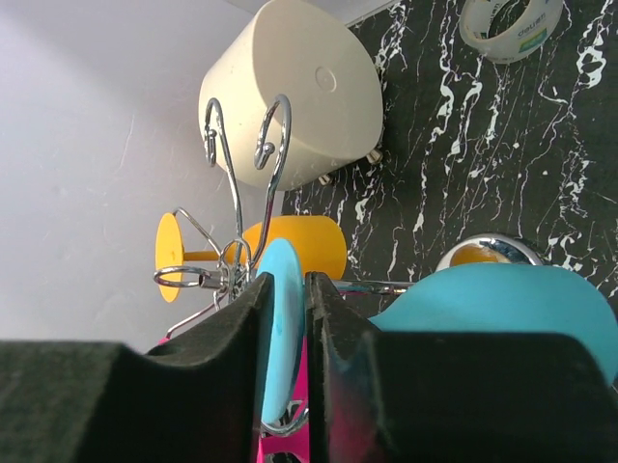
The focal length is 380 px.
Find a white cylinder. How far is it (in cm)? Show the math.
Location: (294, 50)
Endpoints: (238, 36), (343, 165)
Size in pixels = sqrt((343 - 238)**2 + (165 - 36)**2) = 166 px
Real size ~ 21.8 cm
Depth = focal length * real size / size in pixels = 380 * 21.8 / 166 = 49.9 cm
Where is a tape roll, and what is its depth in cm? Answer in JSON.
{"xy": [509, 47], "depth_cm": 42.1}
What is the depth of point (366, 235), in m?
0.613
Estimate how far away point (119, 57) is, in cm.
66.0
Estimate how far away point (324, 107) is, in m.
0.516
